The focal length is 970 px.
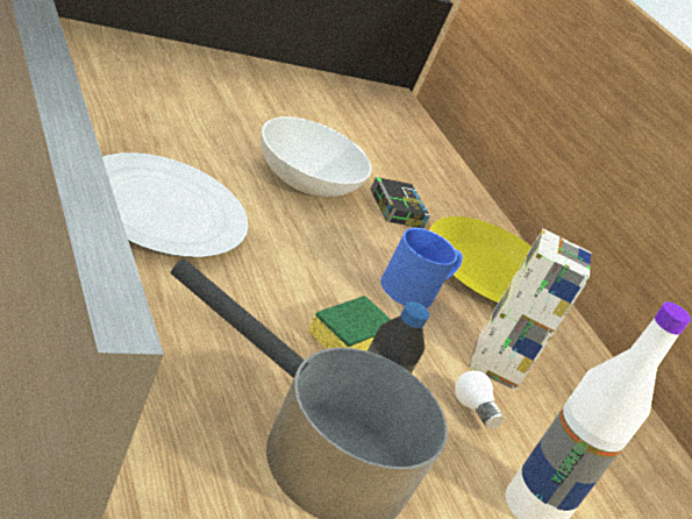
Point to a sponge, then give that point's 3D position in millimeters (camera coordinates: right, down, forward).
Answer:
[348,324], at (3, 80, 1198)

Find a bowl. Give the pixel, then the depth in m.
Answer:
(313, 157), 1.565 m

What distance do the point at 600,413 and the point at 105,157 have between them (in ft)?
2.428

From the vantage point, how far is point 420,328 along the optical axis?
1077mm

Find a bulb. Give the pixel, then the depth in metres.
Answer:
(478, 397), 1.179 metres

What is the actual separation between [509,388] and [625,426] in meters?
0.299

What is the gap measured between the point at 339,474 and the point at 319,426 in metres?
0.142

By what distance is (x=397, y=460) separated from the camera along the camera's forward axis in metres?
1.078

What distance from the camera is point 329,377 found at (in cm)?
106.9

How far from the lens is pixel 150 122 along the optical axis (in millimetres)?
1477

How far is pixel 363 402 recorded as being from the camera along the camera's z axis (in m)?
1.095

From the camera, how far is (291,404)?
969 millimetres

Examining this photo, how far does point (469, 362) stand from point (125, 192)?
0.511 meters

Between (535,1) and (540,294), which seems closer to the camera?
(540,294)

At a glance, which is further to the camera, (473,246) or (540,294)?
(473,246)

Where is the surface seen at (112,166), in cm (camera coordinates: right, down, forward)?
(-31.6, -12.5, 131.8)

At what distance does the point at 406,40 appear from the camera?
6.293ft

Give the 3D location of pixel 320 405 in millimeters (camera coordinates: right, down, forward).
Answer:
(-29, 165, 1093)

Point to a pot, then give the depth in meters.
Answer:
(349,414), 1.106 meters

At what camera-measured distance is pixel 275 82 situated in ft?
5.804

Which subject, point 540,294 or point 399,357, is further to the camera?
point 540,294
